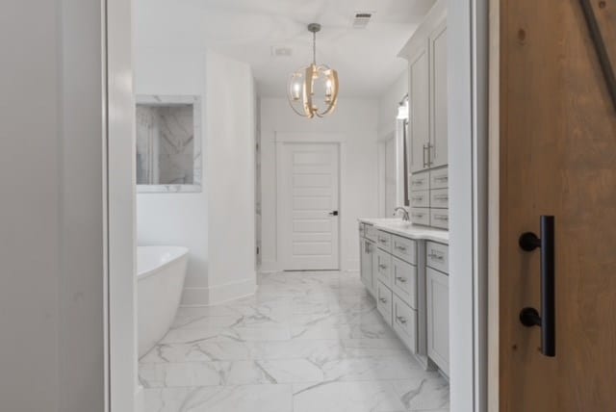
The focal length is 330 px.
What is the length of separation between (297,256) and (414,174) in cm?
282

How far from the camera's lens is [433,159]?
7.92ft

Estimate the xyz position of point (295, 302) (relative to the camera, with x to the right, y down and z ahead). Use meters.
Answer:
(-0.14, 1.06, 3.57)

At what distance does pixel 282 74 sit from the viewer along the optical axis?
13.7 ft

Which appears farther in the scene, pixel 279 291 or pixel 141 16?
pixel 279 291

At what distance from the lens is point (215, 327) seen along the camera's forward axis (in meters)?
2.88

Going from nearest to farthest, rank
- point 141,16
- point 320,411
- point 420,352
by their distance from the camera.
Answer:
point 320,411, point 420,352, point 141,16

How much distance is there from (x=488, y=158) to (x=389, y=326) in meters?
2.30

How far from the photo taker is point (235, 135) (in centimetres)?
380

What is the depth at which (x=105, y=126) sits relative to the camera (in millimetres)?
776

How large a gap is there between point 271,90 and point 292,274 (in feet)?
9.02

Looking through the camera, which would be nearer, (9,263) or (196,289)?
(9,263)

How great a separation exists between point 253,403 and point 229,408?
0.41ft

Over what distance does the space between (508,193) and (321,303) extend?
9.76ft

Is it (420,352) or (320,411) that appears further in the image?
(420,352)

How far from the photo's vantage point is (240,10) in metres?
2.78

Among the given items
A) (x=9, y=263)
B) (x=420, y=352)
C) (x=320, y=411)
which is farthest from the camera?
(x=420, y=352)

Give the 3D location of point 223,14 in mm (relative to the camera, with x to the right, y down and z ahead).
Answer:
(-742, -1683, 2871)

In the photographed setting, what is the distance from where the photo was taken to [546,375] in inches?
30.3

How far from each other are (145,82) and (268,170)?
6.84ft

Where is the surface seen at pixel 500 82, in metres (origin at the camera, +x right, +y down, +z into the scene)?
(0.45, -0.29, 0.76)

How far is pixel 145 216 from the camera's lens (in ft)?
11.7

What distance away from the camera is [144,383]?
1945mm
